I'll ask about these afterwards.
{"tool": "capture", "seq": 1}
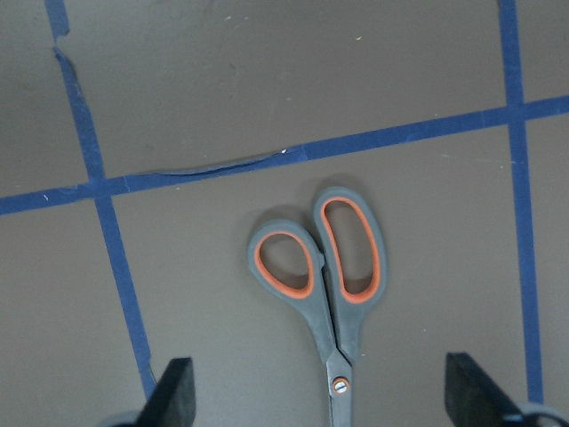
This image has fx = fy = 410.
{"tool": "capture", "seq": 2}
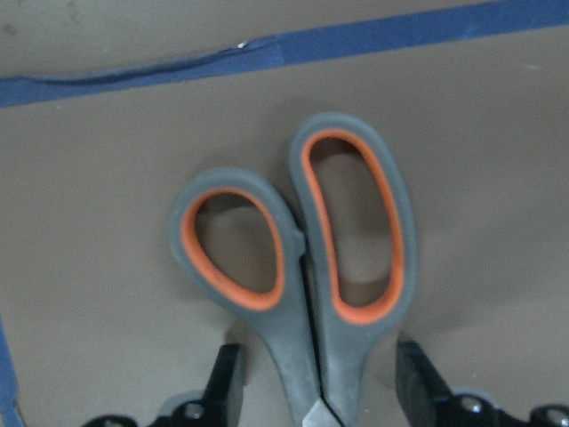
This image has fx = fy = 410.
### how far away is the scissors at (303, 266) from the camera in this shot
Approximately 14.1 cm.

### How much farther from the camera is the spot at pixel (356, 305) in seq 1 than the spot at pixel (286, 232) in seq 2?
10.7 cm.

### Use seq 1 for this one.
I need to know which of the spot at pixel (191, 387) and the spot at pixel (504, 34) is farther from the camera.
The spot at pixel (504, 34).

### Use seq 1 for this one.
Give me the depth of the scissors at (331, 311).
Approximately 24.7 cm.

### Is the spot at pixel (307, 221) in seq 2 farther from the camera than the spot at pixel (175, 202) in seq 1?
No.

